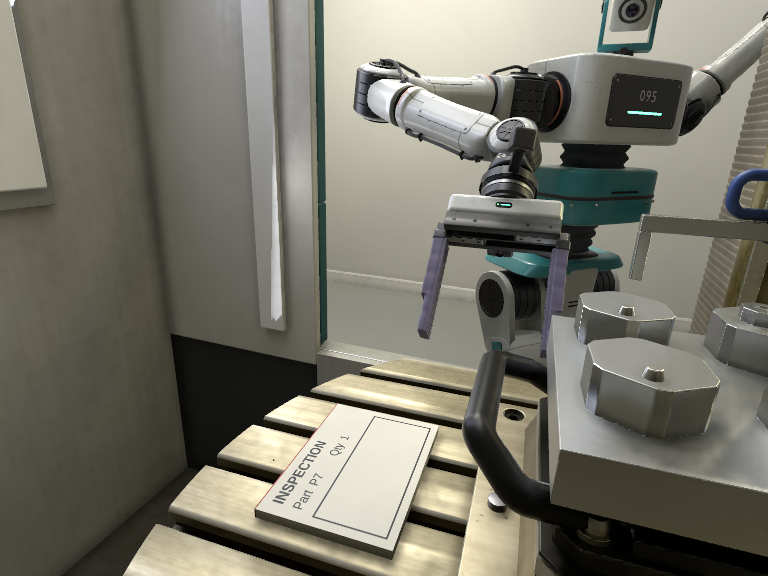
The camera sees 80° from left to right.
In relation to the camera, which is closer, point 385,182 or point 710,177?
point 710,177

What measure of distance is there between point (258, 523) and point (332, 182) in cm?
328.8

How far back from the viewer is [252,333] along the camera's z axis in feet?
3.33

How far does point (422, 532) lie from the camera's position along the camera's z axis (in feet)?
1.07

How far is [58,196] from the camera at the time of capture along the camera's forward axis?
0.81 m

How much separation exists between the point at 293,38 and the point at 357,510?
761 mm

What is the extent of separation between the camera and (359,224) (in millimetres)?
3478

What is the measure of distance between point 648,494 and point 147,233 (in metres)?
1.05

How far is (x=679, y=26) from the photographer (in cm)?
247.3

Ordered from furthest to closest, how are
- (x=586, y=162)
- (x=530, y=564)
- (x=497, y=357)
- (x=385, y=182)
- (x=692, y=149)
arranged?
(x=385, y=182) > (x=692, y=149) > (x=586, y=162) > (x=497, y=357) > (x=530, y=564)

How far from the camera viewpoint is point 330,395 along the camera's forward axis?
0.50m

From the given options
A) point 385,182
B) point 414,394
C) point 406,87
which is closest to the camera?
point 414,394

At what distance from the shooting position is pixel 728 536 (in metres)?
0.19

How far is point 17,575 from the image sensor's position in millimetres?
838

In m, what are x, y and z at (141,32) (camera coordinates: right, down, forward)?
(-0.475, -0.500, 0.894)

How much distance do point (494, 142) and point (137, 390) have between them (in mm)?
936

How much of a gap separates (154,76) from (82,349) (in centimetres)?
56.0

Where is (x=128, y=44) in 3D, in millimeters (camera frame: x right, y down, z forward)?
(-504, -480, 901)

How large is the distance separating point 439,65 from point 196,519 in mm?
3116

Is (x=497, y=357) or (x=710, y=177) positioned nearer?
(x=497, y=357)

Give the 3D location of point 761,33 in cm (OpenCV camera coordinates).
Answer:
(83.6, -56.4, 101.2)

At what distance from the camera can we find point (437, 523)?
346mm
